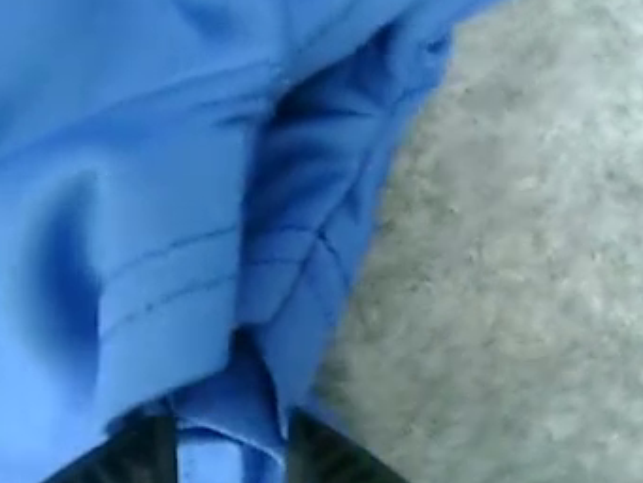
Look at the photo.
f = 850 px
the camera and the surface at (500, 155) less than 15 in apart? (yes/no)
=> yes
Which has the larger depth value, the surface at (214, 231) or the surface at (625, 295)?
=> the surface at (625, 295)
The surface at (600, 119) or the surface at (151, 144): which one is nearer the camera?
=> the surface at (151, 144)
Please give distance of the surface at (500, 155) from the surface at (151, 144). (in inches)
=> 2.4 in
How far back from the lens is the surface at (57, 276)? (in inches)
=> 5.3 in
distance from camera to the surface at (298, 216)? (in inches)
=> 5.4 in
